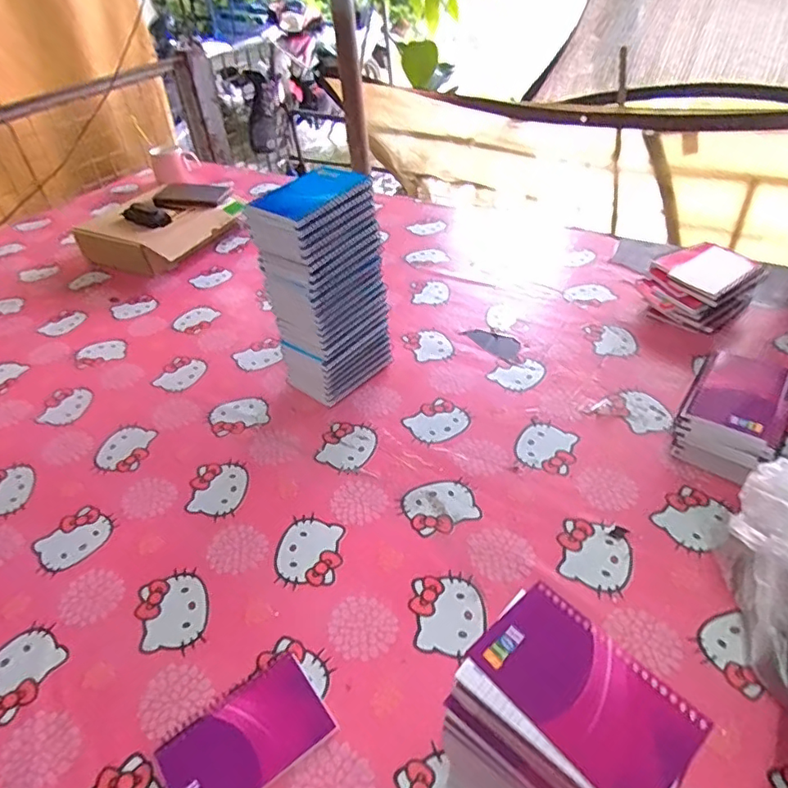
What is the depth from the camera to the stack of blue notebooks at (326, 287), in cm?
73.6
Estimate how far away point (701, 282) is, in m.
0.844
